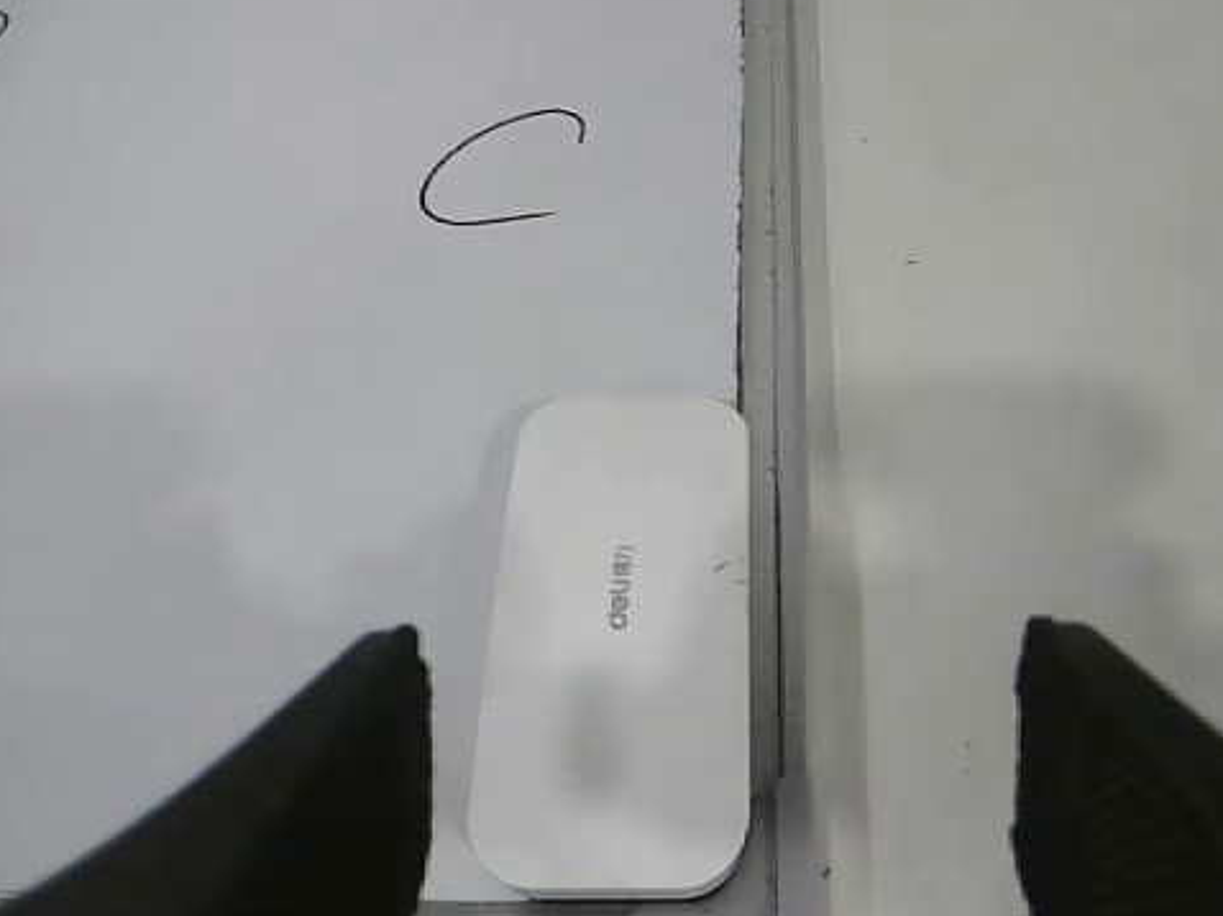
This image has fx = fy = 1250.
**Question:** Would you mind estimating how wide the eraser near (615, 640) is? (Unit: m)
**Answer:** 0.061 meters

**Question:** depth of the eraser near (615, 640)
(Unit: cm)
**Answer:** 29.0 centimeters

